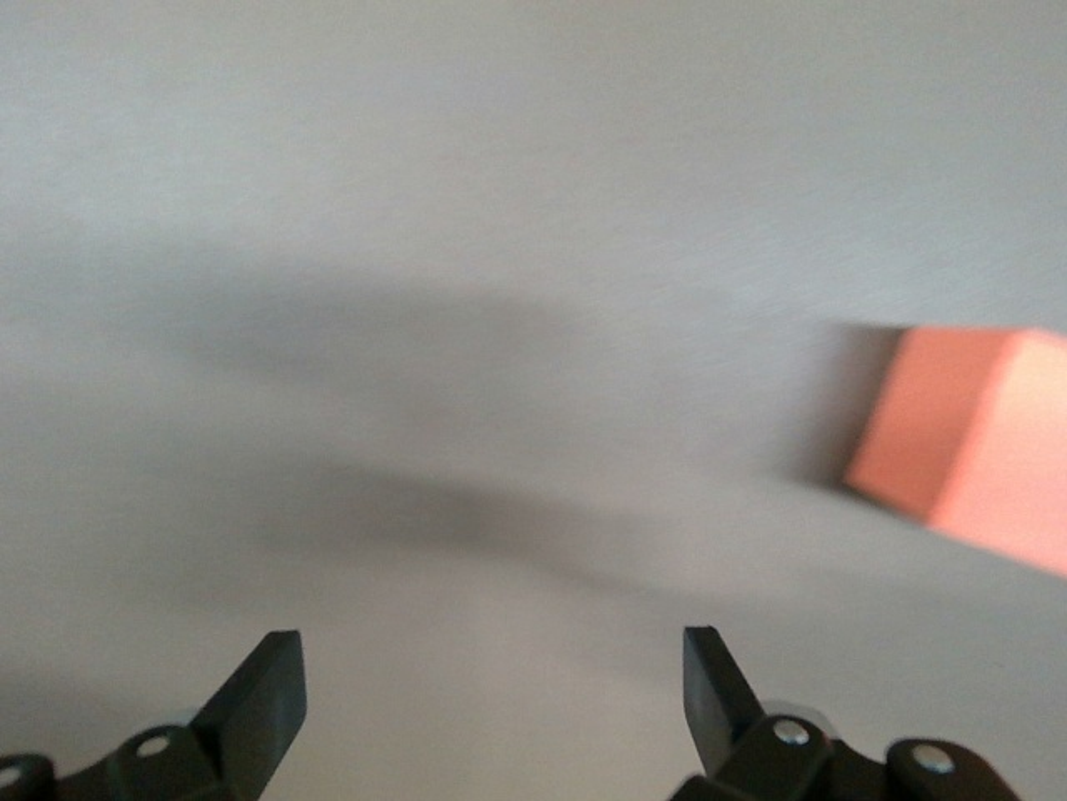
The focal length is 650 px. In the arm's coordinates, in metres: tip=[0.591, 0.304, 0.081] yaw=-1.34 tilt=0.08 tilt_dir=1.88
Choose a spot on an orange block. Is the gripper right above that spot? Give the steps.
Orange block: pixel (961, 451)
Going straight down, the gripper lands at: (525, 531)
Offset right in the image ≈ 0.129 m
Offset up in the image ≈ 0.043 m
Image right, in the arm's axes = (cos(yaw), sin(yaw)) = (cos(-1.34), sin(-1.34)) = (0.229, -0.973)
Image up, in the arm's axes = (-sin(yaw), cos(yaw)) = (0.973, 0.229)
Move = offset right * image right + offset up * image up = 0.129 * (0.229, -0.973) + 0.043 * (0.973, 0.229) = (0.071, -0.116) m
Target = tip + move = (0.591, 0.304) + (0.071, -0.116) = (0.662, 0.188) m
Length of the move = sqrt(0.071^2 + (-0.116)^2) = 0.136 m
Lined up (within 0.02 m)? 0.136 >= 0.02, so no
